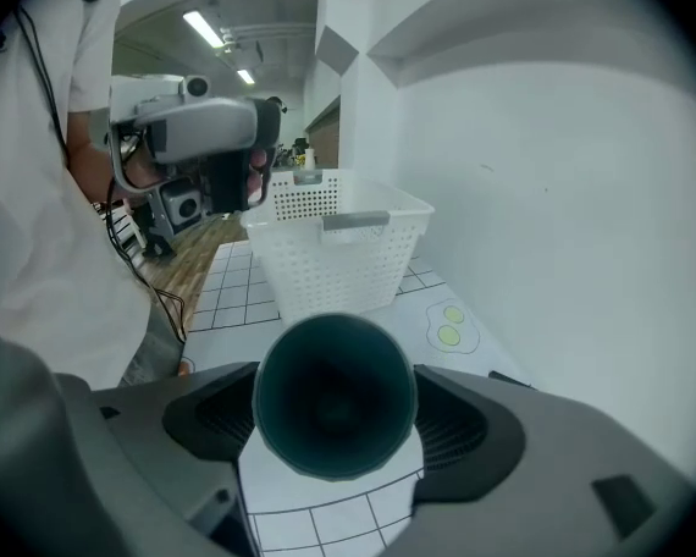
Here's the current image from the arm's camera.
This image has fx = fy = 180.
1. ok so the basket @ (338, 252) and the dark teal cup @ (336, 393), which one is further away from the camera in this shot
the basket
2. ok so the surface at (195, 293) and the surface at (396, 191), which one is further away from the camera in this shot
the surface at (195, 293)
3. ok so the surface at (331, 133) and the surface at (175, 209), which one is further away from the camera in this shot
the surface at (331, 133)
4. ok so the surface at (397, 183) and the surface at (225, 139), which one is further away from the camera in this shot
the surface at (397, 183)
5. From the camera, how far is the surface at (215, 291)?
about 384 millimeters
